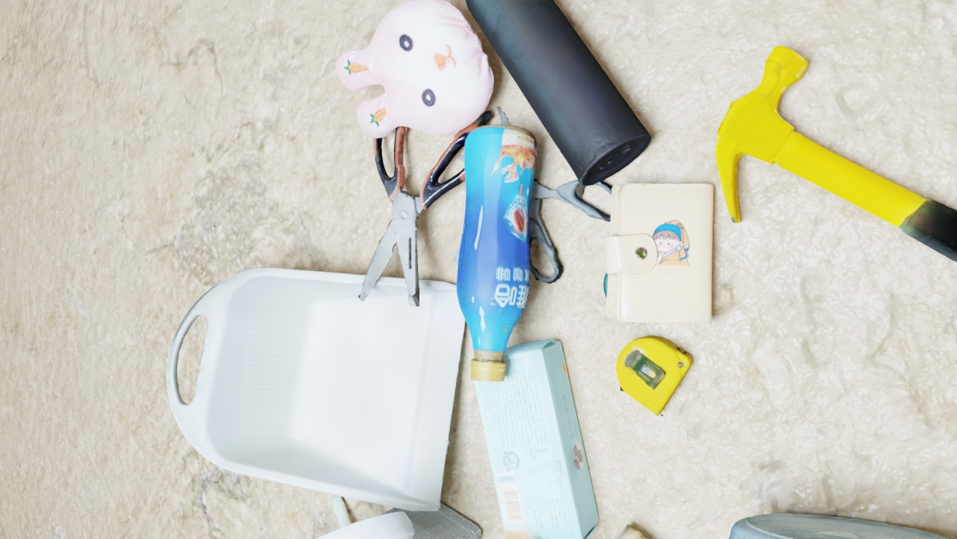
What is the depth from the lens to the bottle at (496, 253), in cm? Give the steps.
Edge pixels: (503, 123), (488, 381)
Actual span across the line of sight ≈ 22.5 cm
Apparent span = √((503 − 488)² + (381 − 123)²) = 258 px
Focal length ≈ 690 px
Distance = focal length × actual span ÷ apparent span = 690 × 22.5 ÷ 258 = 60.2 cm
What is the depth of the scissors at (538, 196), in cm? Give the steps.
Edge pixels: (499, 107), (536, 280)
Actual span across the line of sight ≈ 16.4 cm
Apparent span = √((536 − 499)² + (280 − 107)²) = 177 px
Distance = focal length × actual span ÷ apparent span = 690 × 16.4 ÷ 177 = 63.9 cm
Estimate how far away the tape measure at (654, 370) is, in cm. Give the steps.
Edge pixels: (669, 340), (631, 398)
Actual span across the line of sight ≈ 5.8 cm
Apparent span = √((669 − 631)² + (398 − 340)²) = 69 px
Distance = focal length × actual span ÷ apparent span = 690 × 5.8 ÷ 69 = 58.0 cm
